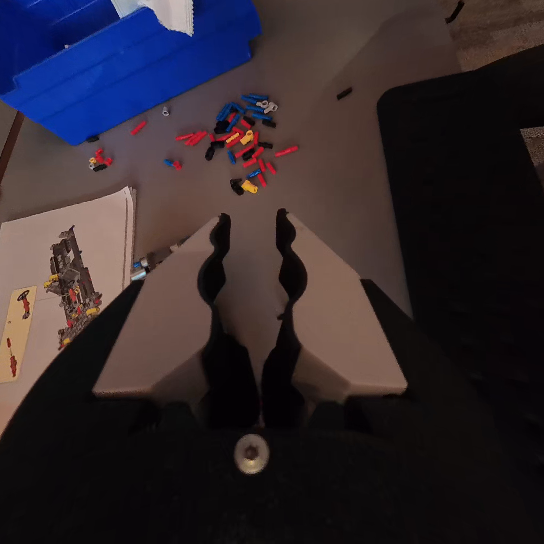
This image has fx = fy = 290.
How far into the scene is the spot at <525, 485>, counting from the camera? Give it in mm.
180 millimetres

What's the z-distance of the spot at <251, 410> from the camera? Give it in mm.
235 millimetres

From this vantage point, how far off is the spot at <41, 293>? Give it in mm.
306 millimetres

i need the depth for the spot at <533, 109>
Give it in mm.
276 millimetres

What is the depth value of the spot at <279, 86>? Give it in mm.
323 millimetres

How far does the spot at <9, 139> lie from the point of view of this shot? Give it in mm.
401 millimetres

